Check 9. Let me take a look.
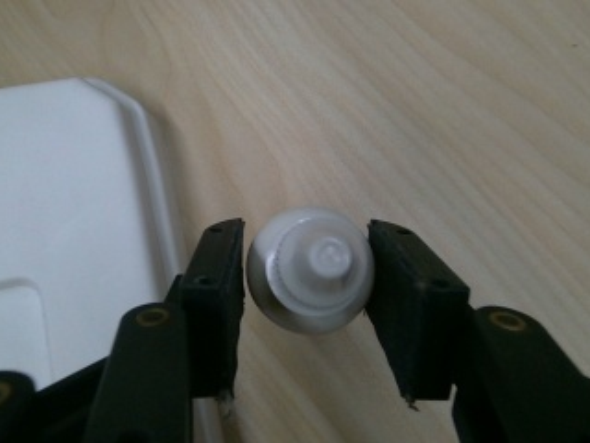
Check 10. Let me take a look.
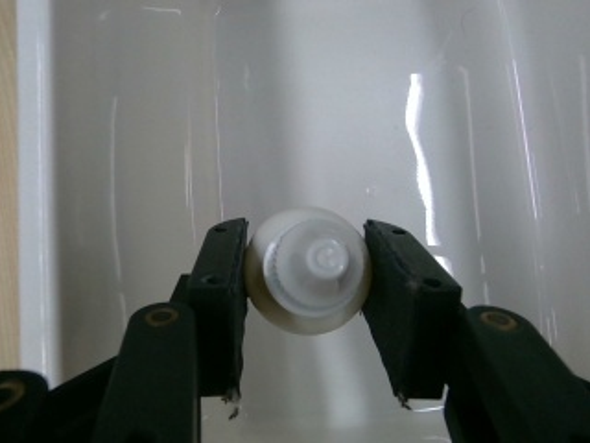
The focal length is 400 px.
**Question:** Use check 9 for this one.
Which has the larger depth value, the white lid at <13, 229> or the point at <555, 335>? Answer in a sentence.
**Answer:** Of the two, the white lid at <13, 229> and the point at <555, 335>, the farther is the point at <555, 335>.

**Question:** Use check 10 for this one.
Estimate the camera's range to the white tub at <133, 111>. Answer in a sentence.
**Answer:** The z-distance from the camera to the white tub at <133, 111> is 0.207 m.

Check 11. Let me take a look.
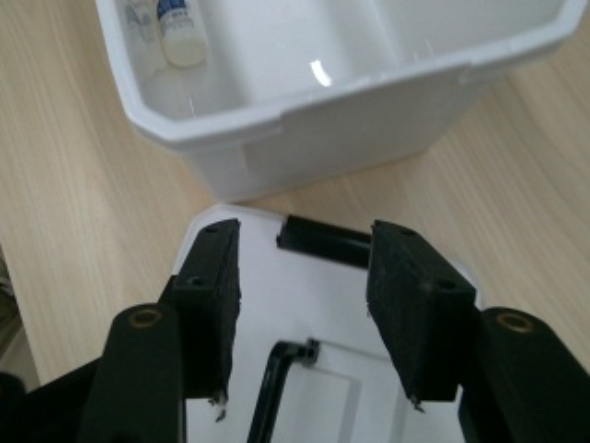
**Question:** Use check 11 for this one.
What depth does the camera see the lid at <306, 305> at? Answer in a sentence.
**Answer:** Seen from the camera, the lid at <306, 305> lies at a depth of 0.250 m.

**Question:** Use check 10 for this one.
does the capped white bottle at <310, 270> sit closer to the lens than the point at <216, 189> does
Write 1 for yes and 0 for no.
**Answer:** 1

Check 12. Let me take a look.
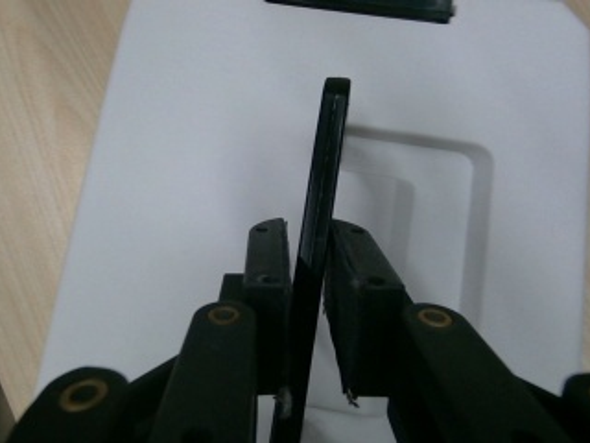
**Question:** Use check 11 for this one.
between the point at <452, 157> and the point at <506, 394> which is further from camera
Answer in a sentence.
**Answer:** For the point at <452, 157> versus the point at <506, 394>, the deeper object is the point at <452, 157>.

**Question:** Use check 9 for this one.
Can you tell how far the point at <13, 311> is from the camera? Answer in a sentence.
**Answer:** The estimated depth of the point at <13, 311> from the camera is 0.114 m.

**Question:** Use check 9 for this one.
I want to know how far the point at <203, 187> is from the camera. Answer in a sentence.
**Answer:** The camera sees the point at <203, 187> at a depth of 0.148 m.

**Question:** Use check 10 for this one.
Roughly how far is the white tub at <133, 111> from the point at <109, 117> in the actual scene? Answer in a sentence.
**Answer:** The actual distance between the white tub at <133, 111> and the point at <109, 117> is close to 0.013 m.

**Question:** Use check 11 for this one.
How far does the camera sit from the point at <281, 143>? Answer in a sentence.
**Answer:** The point at <281, 143> is at a depth of 0.172 m.

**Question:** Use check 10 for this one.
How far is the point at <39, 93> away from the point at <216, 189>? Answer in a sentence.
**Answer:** The point at <39, 93> and the point at <216, 189> sit about 0.112 m from each other.

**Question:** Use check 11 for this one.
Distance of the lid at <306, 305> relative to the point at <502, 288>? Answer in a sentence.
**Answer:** The distance from the point at <502, 288> to the lid at <306, 305> is 0.125 m.

